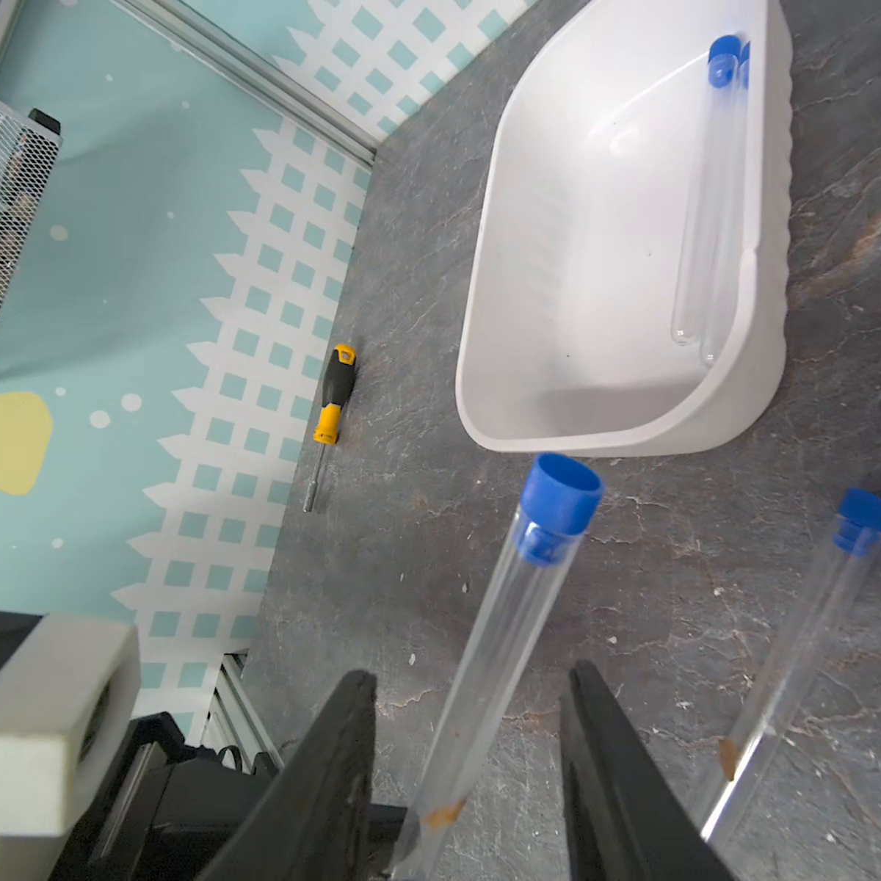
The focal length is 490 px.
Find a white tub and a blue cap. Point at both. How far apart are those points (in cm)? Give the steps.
White tub: at (578, 377), depth ≈ 30.6 cm
Blue cap: at (866, 512), depth ≈ 17.3 cm
Difference across the image ≈ 9.0 cm
Depth difference = 30.6 - 17.3 = 13.3 cm
Straight-line distance = sqrt(difference across the image^2 + depth difference^2) = sqrt(9.0^2 + 13.3^2) = 16.1 cm
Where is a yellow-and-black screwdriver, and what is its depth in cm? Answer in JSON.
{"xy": [338, 380], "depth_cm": 56.0}
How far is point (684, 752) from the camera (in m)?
0.209
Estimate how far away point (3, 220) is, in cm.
43.4
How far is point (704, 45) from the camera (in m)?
0.282
